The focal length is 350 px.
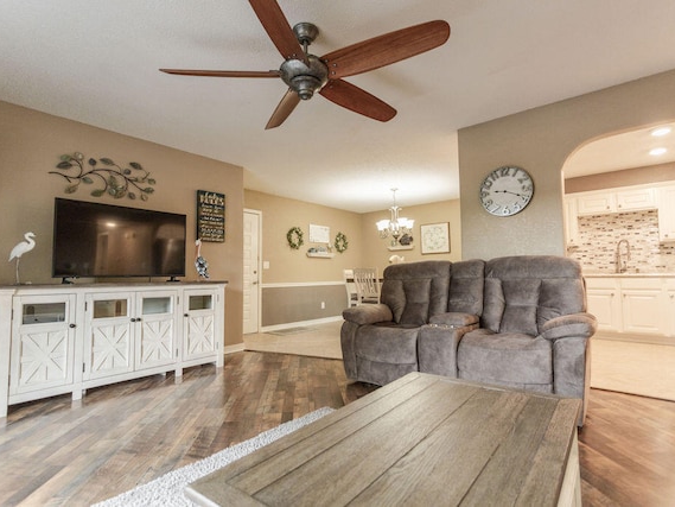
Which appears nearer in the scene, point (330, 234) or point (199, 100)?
point (199, 100)

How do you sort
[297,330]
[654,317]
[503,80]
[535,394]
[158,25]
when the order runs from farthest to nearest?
[297,330] → [654,317] → [503,80] → [158,25] → [535,394]

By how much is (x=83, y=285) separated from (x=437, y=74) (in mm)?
3288

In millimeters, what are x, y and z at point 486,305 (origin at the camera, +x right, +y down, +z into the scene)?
(1292, 452, 3017)

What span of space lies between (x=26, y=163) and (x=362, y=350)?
3352mm

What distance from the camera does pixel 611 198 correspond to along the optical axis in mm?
5100

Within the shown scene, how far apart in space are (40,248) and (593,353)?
5.92 meters

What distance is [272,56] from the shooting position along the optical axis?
2406mm

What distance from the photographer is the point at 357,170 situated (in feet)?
16.5

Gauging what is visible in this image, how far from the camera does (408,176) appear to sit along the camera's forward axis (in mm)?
5405

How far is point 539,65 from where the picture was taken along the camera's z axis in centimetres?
257

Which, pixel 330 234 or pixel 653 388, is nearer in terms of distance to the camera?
pixel 653 388

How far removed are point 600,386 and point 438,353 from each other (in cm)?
152

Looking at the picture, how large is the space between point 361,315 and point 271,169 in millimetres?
2720

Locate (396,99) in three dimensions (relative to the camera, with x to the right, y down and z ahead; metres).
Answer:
(0.52, -1.35, 3.04)

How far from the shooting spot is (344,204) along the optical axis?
7.49 metres

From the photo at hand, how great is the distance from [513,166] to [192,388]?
3.57 m

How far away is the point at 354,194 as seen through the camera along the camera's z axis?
6494mm

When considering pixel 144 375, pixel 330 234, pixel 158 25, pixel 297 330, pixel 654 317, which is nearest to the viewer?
pixel 158 25

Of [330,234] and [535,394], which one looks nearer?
[535,394]

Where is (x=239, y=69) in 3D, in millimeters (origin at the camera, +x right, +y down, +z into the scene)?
(-728, -1357, 2562)

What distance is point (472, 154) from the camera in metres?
3.63

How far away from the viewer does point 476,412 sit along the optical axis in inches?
52.1
